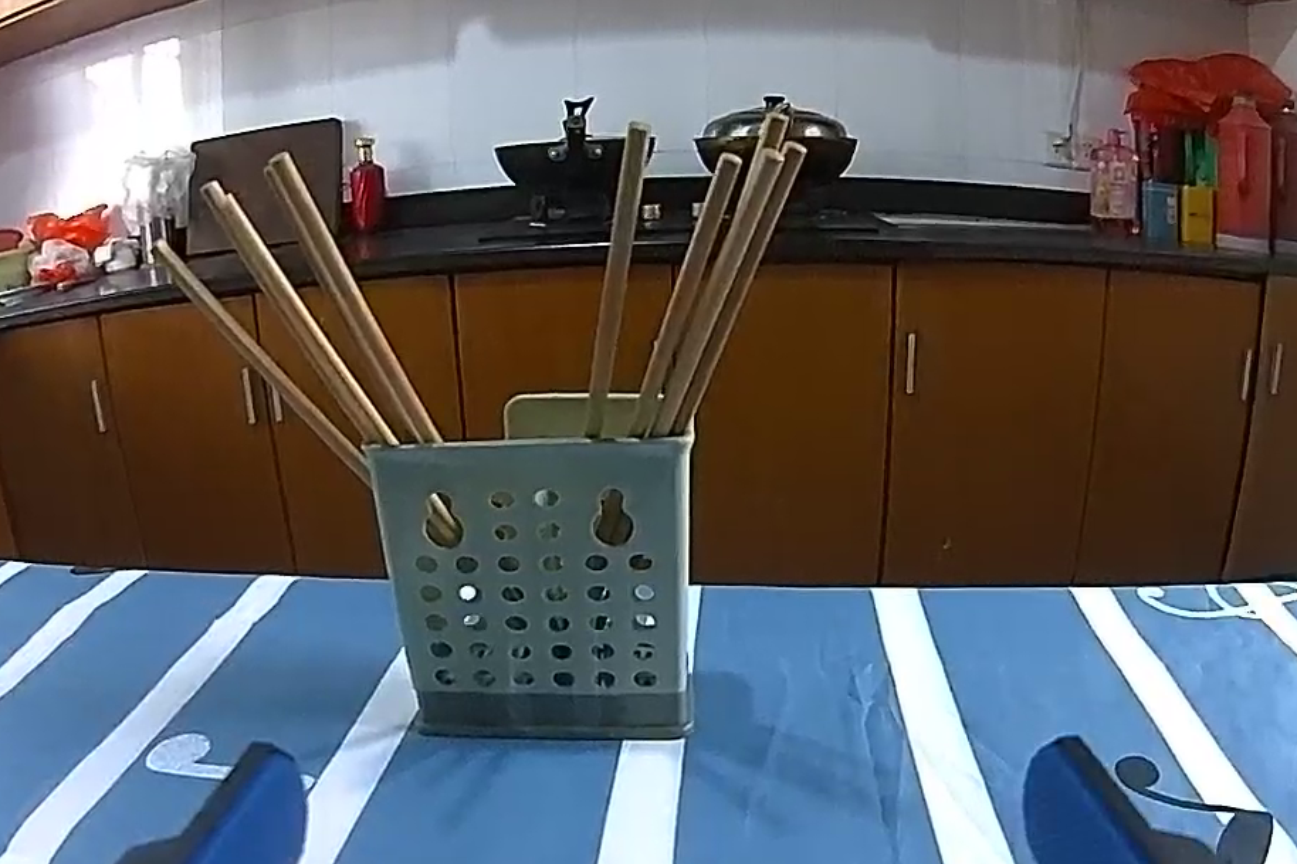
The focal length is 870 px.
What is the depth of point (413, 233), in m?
1.737
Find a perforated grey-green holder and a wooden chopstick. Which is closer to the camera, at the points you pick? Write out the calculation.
Perforated grey-green holder: pixel (548, 619), depth ≈ 37.1 cm
Wooden chopstick: pixel (406, 402), depth ≈ 33.2 cm
Depths: 33.2 < 37.1
Closer to the camera: wooden chopstick
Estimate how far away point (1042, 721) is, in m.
0.392
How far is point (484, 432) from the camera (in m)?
1.542
